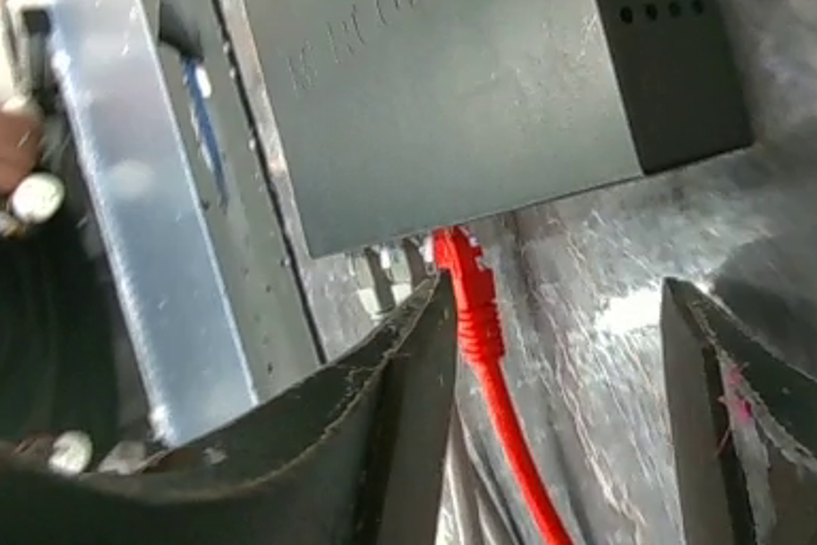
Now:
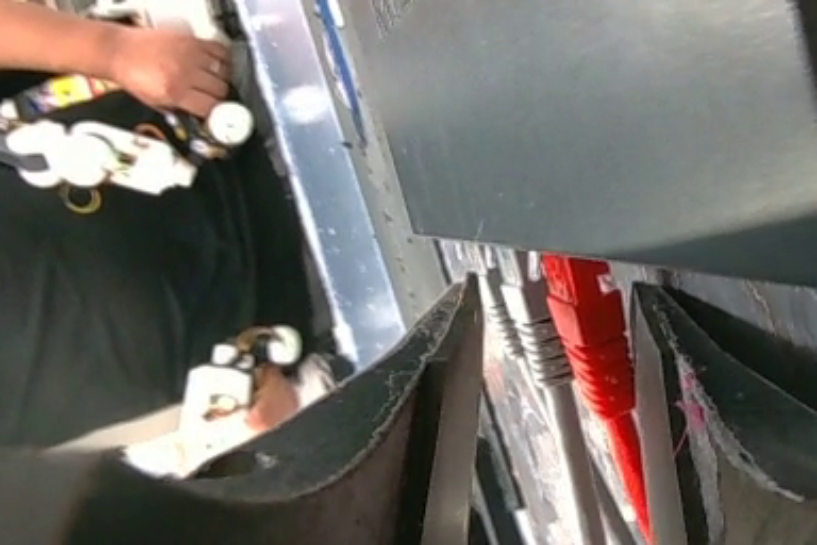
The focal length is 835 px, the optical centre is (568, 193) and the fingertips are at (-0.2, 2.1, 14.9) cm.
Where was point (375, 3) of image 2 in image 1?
[295, 67]
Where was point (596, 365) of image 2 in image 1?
[474, 322]
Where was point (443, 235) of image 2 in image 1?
[340, 248]
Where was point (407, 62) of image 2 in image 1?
[326, 108]
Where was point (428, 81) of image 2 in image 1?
[346, 115]
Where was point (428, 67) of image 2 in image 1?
[347, 103]
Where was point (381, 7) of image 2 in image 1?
[302, 70]
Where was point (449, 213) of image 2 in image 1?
[353, 217]
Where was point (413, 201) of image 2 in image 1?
[313, 224]
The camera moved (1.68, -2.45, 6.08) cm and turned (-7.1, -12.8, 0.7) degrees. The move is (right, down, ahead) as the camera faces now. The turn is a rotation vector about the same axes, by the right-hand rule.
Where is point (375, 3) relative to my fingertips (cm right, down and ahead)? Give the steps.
In image 1: (295, 67)
Lens distortion: small
With the camera's turn undone = (295, 67) rotated by (7.1, 12.8, -0.7) degrees = (484, -31)
Shift in x = 484 - 375 = 109 px
Pixels from centre = 484 - 568 = -84 px
Depth = (focal length * move right - pixels from centre * move ahead) / shift = (835 * 1.68 - (-84) * 6.08) / 109 = (1402.8 - (-510.72)) / 109 = 1913.52 / 109 = 17.6 cm
Right of the camera = (x - centre x) * depth / focal length = (375 - 568) * 17.6 / 835 = -4.1 cm
Down from the camera = (y - centre y) * depth / focal length = (3 - 193) * 17.6 / 835 = -4.0 cm
From the fingertips = (right, down, depth) - fingertips = (-4.1, -4.0, 17.6) - (-0.2, 2.1, 14.9) = (-3.9, -6.1, 2.7) cm
Is that point where the fingertips would close? no
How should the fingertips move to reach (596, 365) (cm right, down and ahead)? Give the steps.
In image 1: (474, 322)
Lens distortion: small
With the camera's turn undone = (474, 322) rotated by (7.1, 12.8, -0.7) degrees = (662, 217)
Shift in y = 217 - 365 = -148 px
Pixels from centre = 217 - 193 = 24 px
Depth = (focal length * move down - pixels from centre * move ahead) / shift = (835 * (-2.45) - 24 * 6.08) / (-148) = (-2045.75 - 145.92) / (-148) = -2191.67 / (-148) = 14.8 cm
Right of the camera = (x - centre x) * depth / focal length = (596 - 568) * 14.8 / 835 = 0.5 cm
Down from the camera = (y - centre y) * depth / focal length = (365 - 193) * 14.8 / 835 = 3.0 cm
From the fingertips = (right, down, depth) - fingertips = (0.5, 3.0, 14.8) - (-0.2, 2.1, 14.9) = (0.7, 0.9, -0.1) cm
Is that point where the fingertips would close? yes
